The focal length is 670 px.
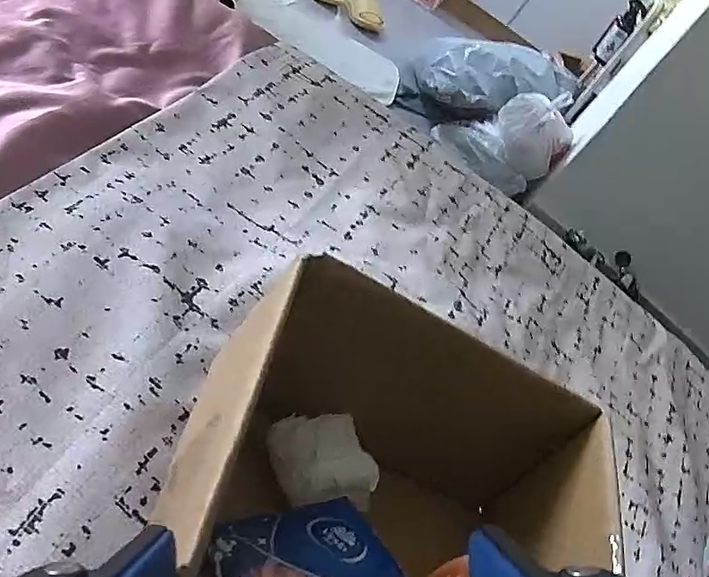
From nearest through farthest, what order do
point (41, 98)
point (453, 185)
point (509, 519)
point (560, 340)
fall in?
1. point (509, 519)
2. point (41, 98)
3. point (560, 340)
4. point (453, 185)

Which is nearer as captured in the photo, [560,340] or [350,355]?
[350,355]

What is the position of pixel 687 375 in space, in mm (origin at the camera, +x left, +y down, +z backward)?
(-317, 73, -571)

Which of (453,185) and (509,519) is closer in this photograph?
(509,519)

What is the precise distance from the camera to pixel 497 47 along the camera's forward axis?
1637 mm

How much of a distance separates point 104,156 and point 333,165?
0.179m

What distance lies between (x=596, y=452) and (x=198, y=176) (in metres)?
0.296

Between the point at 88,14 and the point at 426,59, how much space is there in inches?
53.41

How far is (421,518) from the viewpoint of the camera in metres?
0.308

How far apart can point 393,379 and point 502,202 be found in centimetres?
32.8

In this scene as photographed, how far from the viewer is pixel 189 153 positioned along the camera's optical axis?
43.7 centimetres

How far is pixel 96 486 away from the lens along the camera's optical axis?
0.789 feet

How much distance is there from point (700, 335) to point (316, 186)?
1.453 metres

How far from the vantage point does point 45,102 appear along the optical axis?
389 mm

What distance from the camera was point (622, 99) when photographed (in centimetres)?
138.0

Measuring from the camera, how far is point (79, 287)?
12.11 inches

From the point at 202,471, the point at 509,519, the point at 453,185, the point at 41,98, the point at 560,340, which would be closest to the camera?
the point at 202,471

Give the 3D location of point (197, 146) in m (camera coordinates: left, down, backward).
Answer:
(0.108, -0.100, -0.447)

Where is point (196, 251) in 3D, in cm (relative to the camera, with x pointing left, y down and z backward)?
(8.9, -2.2, -36.9)

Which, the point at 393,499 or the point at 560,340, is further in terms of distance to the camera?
the point at 560,340

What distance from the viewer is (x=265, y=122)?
49.3 cm

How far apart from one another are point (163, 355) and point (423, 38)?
2014 mm

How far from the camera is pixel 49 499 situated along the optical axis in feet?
0.743
